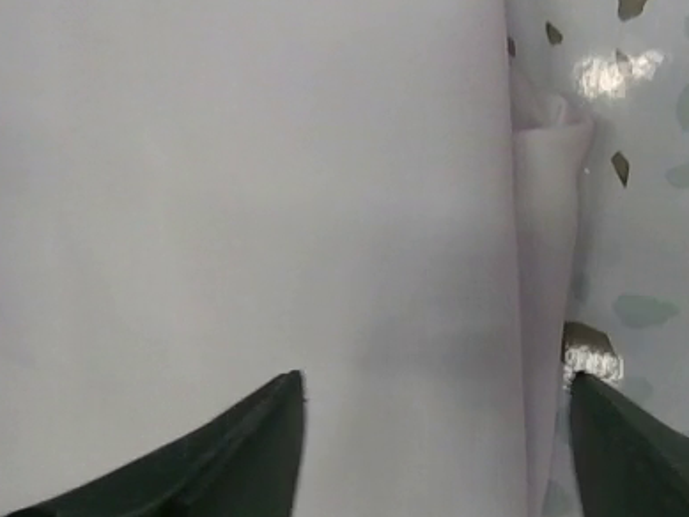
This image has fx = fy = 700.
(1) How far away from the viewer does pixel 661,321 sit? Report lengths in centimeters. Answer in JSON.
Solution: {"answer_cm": 18.1}
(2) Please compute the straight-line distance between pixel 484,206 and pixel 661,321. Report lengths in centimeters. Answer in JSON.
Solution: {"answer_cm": 5.8}
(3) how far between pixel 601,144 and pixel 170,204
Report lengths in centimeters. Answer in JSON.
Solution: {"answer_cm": 13.3}
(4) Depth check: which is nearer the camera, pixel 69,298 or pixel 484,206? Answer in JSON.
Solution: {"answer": "pixel 484,206"}
